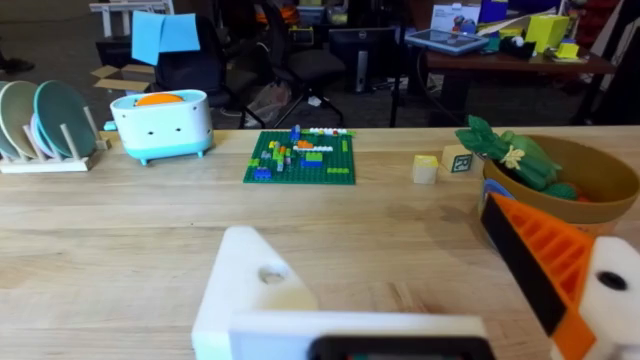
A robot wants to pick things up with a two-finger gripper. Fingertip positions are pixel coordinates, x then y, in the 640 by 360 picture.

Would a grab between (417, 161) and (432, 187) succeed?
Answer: Yes

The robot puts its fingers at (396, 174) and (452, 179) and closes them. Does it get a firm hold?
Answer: Yes

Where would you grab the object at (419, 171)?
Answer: [[397, 173], [449, 174]]

